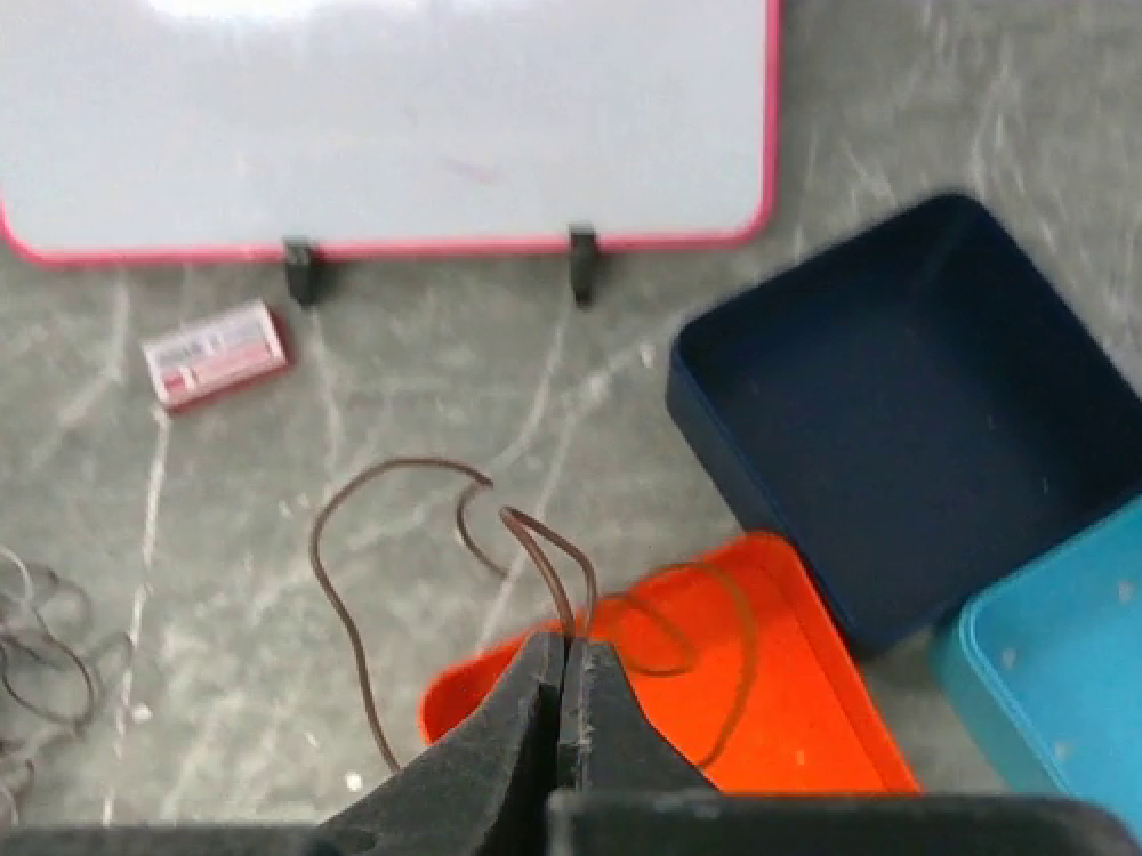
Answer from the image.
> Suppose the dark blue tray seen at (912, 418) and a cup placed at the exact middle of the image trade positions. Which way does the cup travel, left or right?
Right.
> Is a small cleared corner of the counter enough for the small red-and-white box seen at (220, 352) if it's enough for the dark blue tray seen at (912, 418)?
Yes.
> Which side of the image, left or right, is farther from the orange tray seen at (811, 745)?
Left.
